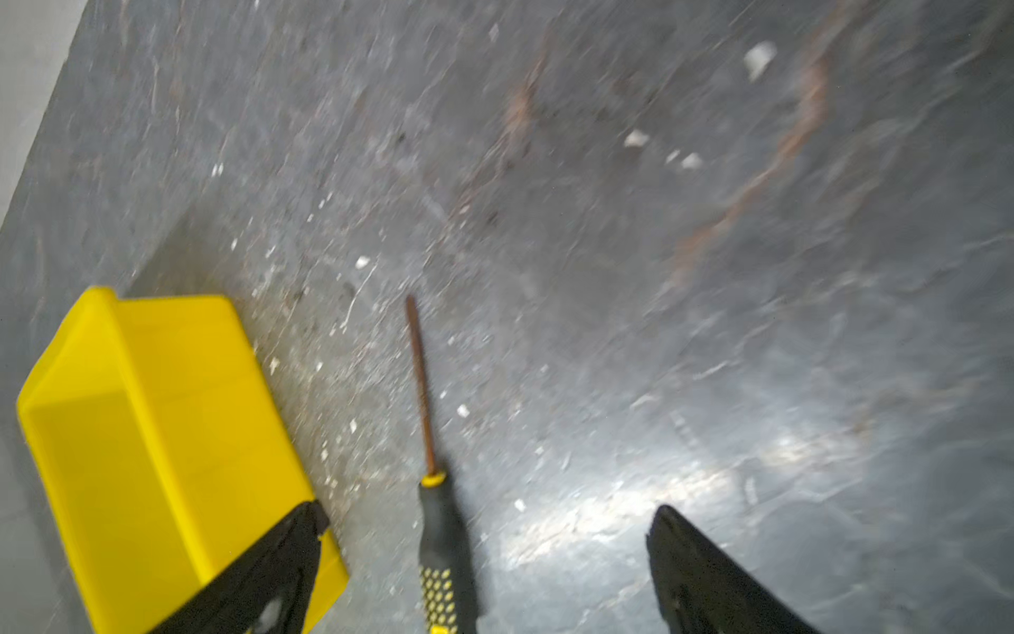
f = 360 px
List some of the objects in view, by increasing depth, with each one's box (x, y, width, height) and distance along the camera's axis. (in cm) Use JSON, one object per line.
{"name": "black and yellow screwdriver", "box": [406, 295, 72, 339], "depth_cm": 19.2}
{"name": "yellow plastic bin", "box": [17, 288, 331, 346], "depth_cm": 19.7}

